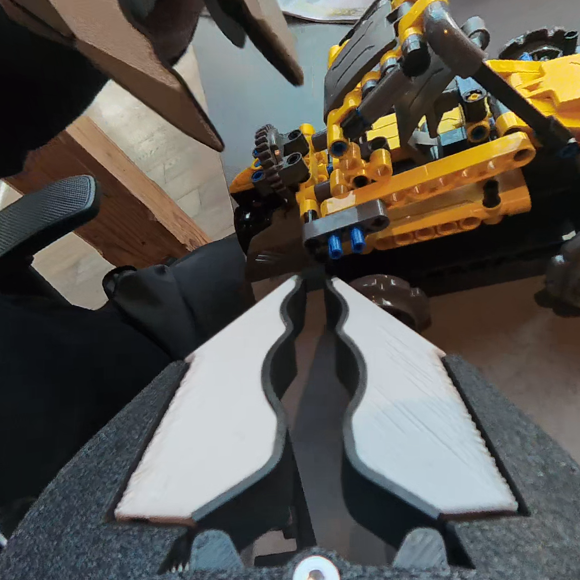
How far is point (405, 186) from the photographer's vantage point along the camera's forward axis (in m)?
0.138

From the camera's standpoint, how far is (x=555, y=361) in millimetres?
139

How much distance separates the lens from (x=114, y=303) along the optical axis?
1.237ft

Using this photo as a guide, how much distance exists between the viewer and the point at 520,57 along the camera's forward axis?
186 mm

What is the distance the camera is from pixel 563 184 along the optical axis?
14.1 centimetres

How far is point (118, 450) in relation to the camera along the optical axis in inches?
2.89

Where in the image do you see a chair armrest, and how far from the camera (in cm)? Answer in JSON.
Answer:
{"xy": [29, 215], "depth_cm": 44.9}

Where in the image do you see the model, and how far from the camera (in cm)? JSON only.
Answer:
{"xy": [463, 173], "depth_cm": 13.2}

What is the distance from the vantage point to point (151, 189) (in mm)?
1116

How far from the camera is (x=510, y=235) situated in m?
0.152
